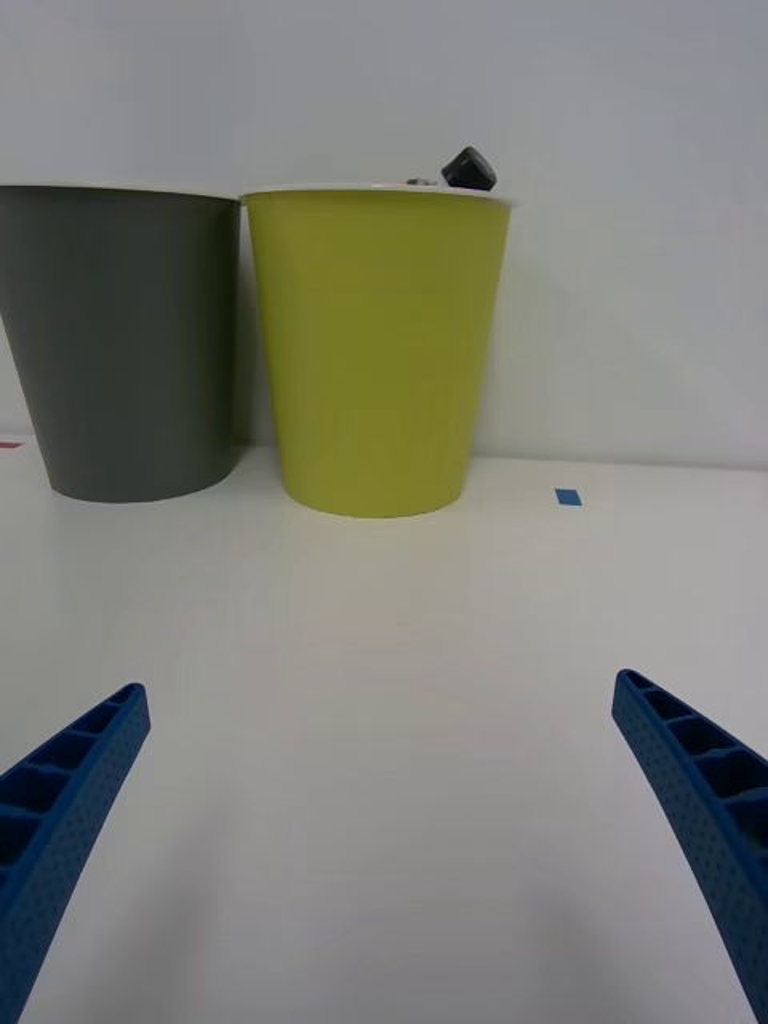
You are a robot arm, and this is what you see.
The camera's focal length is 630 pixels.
the black cap aperture needed = 2.5 cm.
